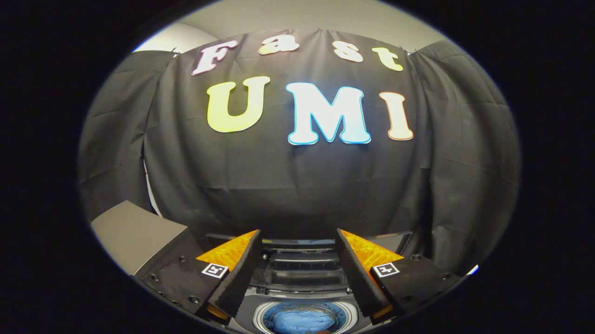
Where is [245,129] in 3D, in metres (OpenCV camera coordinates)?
(-0.240, -0.217, 0.599)

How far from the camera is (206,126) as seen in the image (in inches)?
23.05

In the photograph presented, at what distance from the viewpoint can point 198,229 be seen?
25.81 inches

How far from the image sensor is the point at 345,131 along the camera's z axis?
57.2 centimetres

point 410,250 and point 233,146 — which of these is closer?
point 233,146

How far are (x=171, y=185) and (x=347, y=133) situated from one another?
3.046 feet

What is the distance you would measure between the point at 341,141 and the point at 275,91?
388 mm

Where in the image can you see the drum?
[302,317]

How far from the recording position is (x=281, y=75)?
0.565m

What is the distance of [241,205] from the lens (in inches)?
24.75

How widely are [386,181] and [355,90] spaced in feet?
1.644

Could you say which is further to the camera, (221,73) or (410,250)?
(410,250)

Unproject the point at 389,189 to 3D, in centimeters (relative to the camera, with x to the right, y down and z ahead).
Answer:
(42.1, 8.5, 63.4)

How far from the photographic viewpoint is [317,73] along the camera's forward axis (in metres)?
0.549

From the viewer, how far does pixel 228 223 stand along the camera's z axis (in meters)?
0.664

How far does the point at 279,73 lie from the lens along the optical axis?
1.851 feet

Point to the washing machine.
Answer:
(305, 283)

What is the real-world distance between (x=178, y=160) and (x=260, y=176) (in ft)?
1.533
